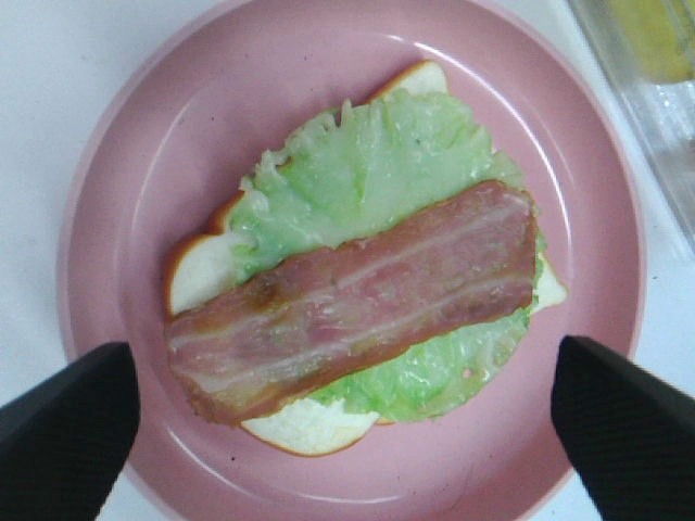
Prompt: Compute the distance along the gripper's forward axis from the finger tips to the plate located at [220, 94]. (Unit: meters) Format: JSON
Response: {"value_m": 0.093}

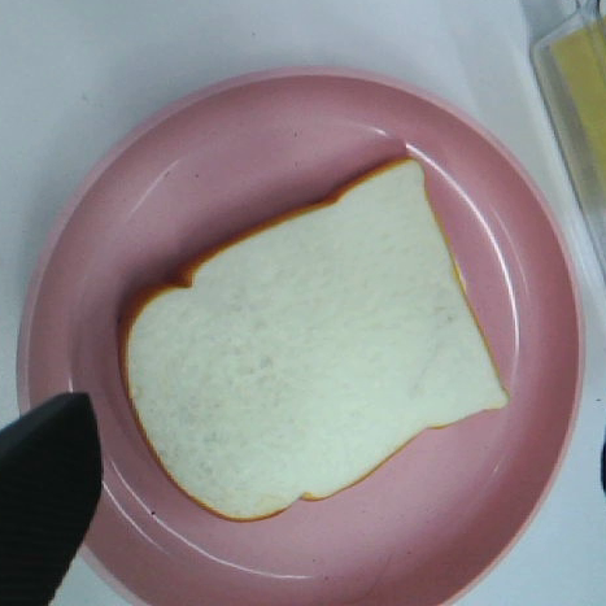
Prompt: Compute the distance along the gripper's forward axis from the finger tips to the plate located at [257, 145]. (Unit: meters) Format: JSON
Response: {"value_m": 0.140}

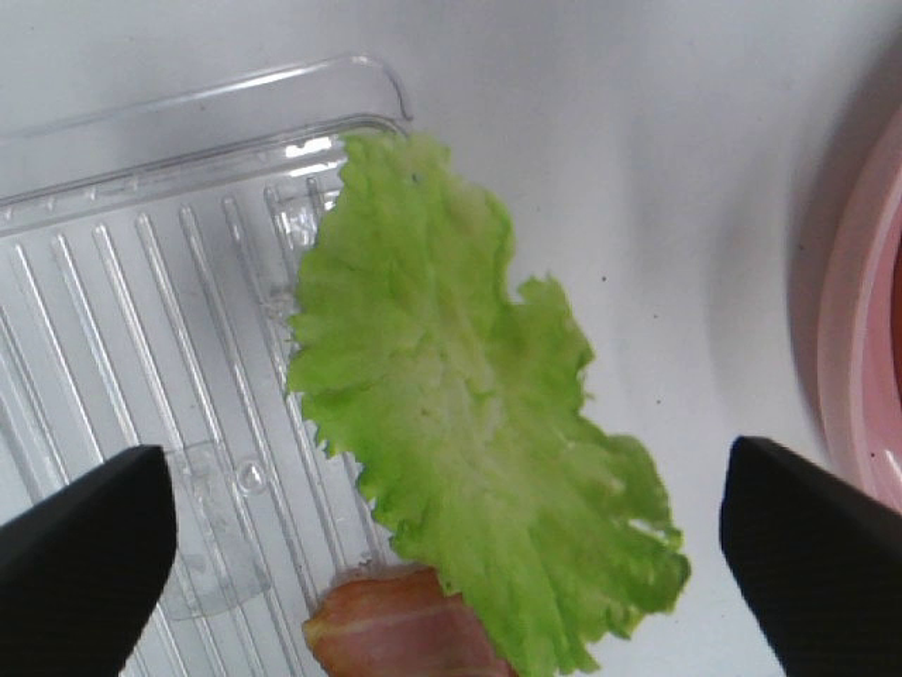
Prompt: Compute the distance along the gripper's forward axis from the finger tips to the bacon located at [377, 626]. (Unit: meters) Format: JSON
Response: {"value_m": 0.056}

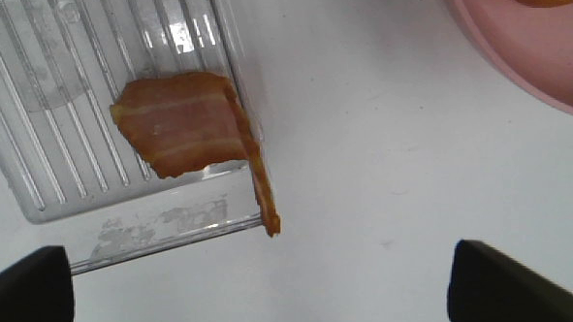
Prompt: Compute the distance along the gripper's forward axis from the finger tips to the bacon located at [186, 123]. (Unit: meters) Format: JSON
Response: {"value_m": 0.115}

